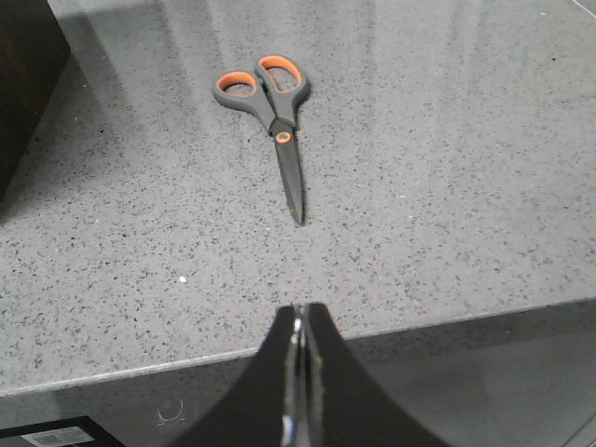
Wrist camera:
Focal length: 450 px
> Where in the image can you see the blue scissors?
I'd need a view that shows the blue scissors, and this one doesn't.
